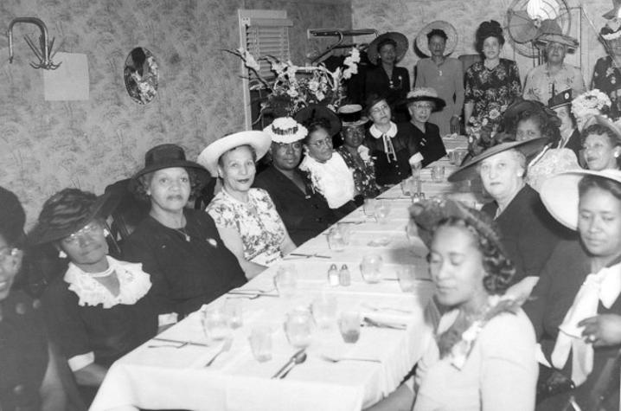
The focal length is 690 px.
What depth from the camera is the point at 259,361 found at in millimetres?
2053

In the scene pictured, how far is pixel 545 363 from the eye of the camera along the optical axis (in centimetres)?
238

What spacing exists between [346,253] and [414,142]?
2.93 metres

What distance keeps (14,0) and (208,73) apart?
2.24 meters

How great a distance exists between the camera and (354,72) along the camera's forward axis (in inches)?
289

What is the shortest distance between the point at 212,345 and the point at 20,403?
0.69 m

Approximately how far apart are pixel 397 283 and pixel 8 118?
103 inches

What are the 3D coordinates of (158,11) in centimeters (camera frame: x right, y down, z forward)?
(-119, -152, 541)

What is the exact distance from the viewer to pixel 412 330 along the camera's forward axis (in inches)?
88.6

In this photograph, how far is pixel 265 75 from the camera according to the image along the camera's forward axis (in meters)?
7.09

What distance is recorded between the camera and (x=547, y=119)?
12.8 feet

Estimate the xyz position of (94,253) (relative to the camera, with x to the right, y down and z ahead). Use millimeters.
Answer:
(-820, 184, 2617)

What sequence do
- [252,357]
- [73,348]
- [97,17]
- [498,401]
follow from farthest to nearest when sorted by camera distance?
[97,17] → [73,348] → [252,357] → [498,401]

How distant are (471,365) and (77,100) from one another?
3.56 m

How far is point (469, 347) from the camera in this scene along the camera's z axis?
179 cm

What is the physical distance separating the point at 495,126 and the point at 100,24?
9.13ft

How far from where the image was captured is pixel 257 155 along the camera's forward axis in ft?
12.9

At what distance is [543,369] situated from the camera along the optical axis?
2.38 m

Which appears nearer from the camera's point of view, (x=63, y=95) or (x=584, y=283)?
(x=584, y=283)

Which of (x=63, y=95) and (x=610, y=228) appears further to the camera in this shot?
(x=63, y=95)

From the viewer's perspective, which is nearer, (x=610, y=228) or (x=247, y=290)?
(x=610, y=228)

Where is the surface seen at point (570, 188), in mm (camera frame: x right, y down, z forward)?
(926, -62, 2453)

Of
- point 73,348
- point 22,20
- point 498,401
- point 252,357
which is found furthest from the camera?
point 22,20
